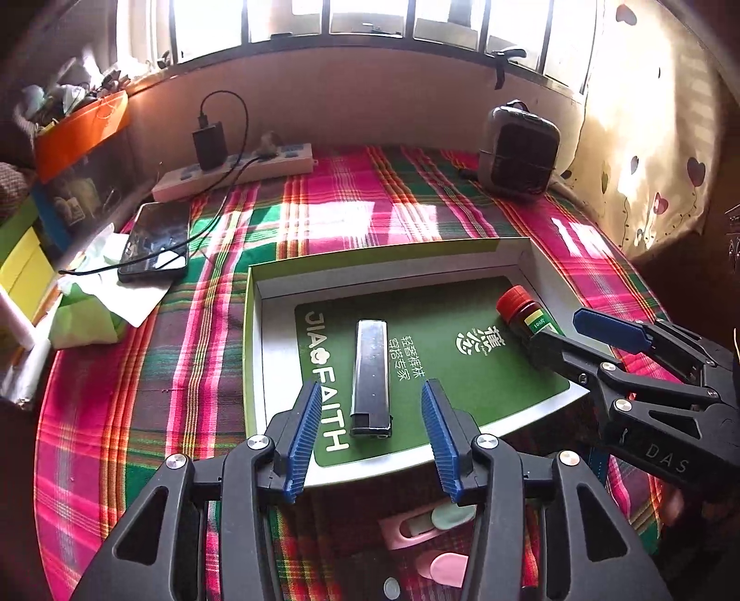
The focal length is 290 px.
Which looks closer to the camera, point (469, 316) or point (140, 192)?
point (469, 316)

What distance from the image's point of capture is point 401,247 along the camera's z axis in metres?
0.21

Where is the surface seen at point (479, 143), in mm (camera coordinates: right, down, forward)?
(221, -342, 468)

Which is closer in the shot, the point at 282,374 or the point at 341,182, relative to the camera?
the point at 282,374

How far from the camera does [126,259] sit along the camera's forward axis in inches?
7.75

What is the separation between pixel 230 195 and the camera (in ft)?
1.07

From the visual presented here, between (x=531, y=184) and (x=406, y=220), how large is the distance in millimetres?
220

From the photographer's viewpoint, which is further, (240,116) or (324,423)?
(240,116)

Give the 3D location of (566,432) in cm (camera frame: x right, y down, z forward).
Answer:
(13.9, 8.3, 15.2)

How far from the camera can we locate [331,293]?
0.713ft

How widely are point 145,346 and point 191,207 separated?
218 mm

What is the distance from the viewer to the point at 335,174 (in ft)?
1.20

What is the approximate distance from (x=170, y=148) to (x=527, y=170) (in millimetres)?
620

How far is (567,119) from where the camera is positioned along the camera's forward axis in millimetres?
397

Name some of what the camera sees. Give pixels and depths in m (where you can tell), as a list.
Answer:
- shallow green-and-white box [273, 323]: 0.198 m
- cable [167, 251]
- power strip [236, 173]: 0.336 m
- bottle [525, 313]: 0.181 m

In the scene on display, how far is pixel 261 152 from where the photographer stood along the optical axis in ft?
1.17

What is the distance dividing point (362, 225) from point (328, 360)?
6.17 inches

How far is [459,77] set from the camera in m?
0.36
